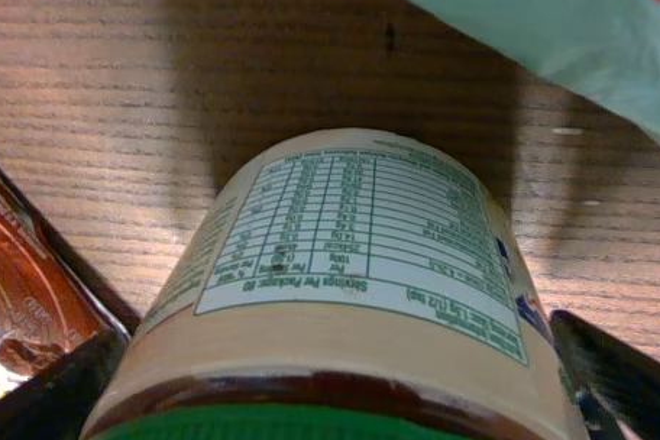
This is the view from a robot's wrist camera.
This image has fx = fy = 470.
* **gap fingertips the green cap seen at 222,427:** 51 millimeters
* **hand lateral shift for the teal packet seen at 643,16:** 31 millimeters right
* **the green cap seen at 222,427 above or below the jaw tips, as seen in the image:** below
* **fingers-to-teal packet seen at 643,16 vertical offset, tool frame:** 68 millimeters up
